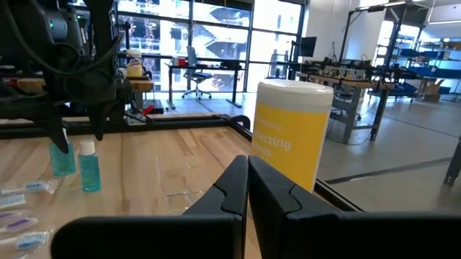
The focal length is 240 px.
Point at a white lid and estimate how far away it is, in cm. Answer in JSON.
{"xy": [287, 94], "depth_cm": 29.9}
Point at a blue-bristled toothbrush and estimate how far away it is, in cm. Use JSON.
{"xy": [32, 239], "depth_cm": 29.6}
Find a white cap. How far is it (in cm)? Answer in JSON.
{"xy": [87, 148], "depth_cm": 38.2}
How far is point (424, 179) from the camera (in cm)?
239.9
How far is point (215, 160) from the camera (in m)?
0.572
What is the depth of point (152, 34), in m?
4.483
